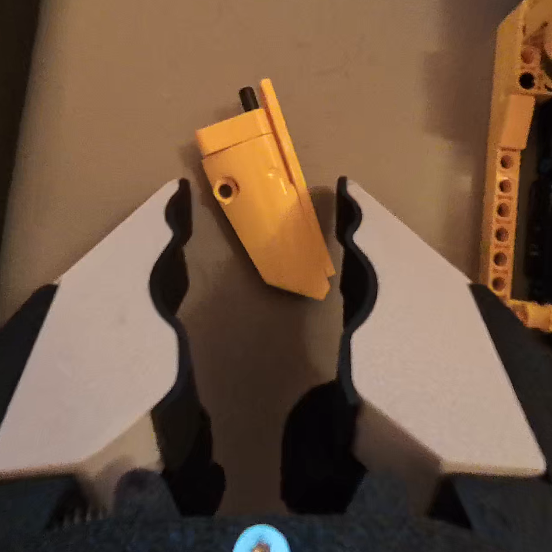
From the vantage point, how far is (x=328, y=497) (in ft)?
0.527

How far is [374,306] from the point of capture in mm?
88

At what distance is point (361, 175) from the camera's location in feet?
0.518

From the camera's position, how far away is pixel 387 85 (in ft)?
0.515

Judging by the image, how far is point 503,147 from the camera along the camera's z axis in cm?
15.0

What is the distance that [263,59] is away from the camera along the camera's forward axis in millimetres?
155

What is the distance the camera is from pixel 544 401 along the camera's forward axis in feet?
0.239

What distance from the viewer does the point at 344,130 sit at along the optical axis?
0.157 m

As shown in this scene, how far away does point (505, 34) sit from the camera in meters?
0.151
